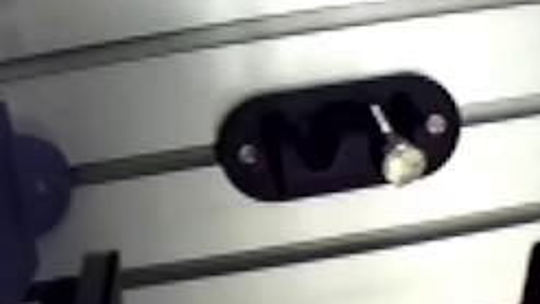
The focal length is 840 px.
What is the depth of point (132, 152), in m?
0.36
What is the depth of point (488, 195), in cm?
36.2
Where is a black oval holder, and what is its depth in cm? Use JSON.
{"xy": [289, 152], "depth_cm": 34.3}
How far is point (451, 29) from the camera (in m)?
0.34
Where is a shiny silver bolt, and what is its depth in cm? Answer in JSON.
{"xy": [394, 152], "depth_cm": 30.5}
